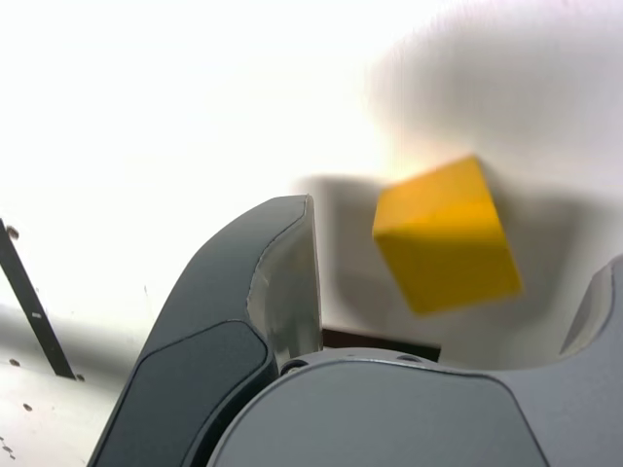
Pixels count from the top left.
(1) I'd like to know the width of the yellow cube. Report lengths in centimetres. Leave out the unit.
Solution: 4.0
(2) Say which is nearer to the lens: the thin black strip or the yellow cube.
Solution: yellow cube
